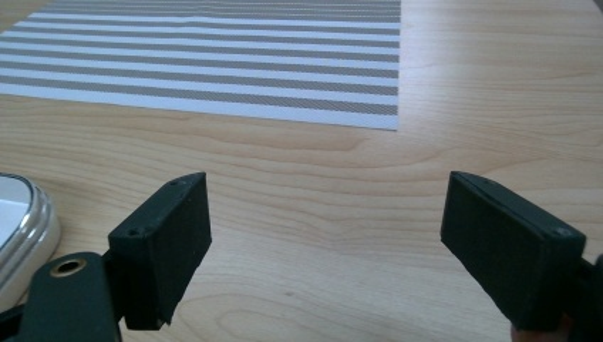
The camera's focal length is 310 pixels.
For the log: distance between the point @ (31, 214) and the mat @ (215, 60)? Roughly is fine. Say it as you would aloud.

One hundred eighty-nine millimetres.

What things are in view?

gripper fingers, striped mat, wooden surface, part of a shiny-rimmed object

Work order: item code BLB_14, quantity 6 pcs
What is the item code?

BLB_14

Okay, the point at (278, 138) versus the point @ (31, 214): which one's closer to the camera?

The point @ (31, 214).

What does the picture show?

Two black gripper fingers are over a light wood-grain surface, with a striped sheet behind them and part of a rounded, shiny-rimmed object at the left edge.

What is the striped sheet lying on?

a wood-grain surface

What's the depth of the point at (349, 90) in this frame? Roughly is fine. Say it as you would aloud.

Two hundred forty-four millimetres.

